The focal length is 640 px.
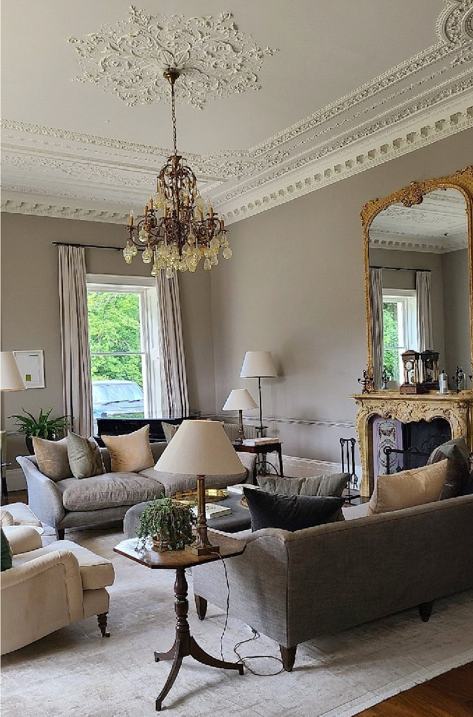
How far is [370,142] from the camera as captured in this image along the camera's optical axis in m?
6.41

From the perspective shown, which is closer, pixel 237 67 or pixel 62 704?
pixel 62 704

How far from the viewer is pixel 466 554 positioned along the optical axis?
3.60 metres

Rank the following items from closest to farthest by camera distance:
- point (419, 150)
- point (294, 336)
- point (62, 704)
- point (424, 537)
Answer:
1. point (62, 704)
2. point (424, 537)
3. point (419, 150)
4. point (294, 336)

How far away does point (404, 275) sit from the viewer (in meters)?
6.32

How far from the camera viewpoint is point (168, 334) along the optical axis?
8.85m

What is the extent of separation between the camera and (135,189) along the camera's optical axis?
310 inches

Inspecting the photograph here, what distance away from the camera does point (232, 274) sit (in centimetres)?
888

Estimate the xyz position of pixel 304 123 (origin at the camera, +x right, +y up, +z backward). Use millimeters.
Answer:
(646, 2221, -6020)

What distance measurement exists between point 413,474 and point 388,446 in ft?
9.21

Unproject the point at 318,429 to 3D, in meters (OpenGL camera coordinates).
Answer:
(0.96, -0.83, -7.41)

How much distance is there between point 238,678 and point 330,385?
4579mm

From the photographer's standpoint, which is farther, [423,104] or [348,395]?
[348,395]

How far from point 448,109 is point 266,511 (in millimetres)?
4175

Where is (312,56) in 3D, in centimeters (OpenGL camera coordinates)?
(57, 224, -473)

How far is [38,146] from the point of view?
6273mm

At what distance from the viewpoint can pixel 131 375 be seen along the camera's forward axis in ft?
29.3

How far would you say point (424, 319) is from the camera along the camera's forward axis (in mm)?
6117

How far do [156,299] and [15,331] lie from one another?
6.50 ft

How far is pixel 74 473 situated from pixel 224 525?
189 centimetres

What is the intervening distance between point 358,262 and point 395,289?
2.02 feet

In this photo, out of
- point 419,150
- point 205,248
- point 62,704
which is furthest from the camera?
point 419,150

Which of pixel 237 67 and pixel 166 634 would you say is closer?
pixel 166 634
